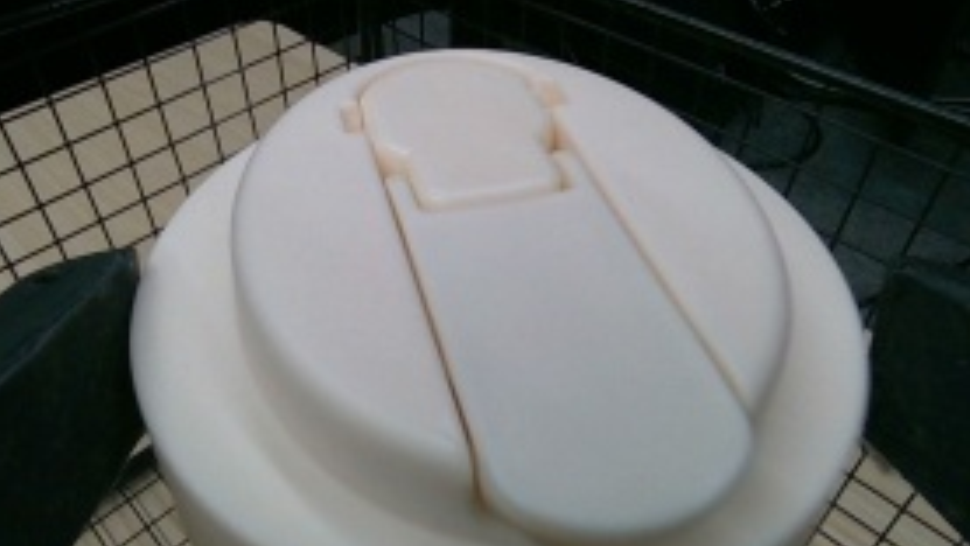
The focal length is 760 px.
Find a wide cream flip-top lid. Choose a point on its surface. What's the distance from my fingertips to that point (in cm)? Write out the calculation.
Where the fingertips would meet: at (486, 264), depth ≈ 11.2 cm
Wide cream flip-top lid: at (495, 292), depth ≈ 6.4 cm
Forward = object depth - fingertip depth = 6.4 - 11.2 = -4.8 cm
Right of the fingertips ≈ -0.3 cm
Down from the fingertips ≈ -0.1 cm
Total distance = √(forward² + right² + down²) = √((-4.8)² + (-0.3)² + (-0.1)²) = 4.8 cm
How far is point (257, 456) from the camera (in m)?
0.062
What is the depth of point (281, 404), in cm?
6.2
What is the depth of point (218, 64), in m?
0.495
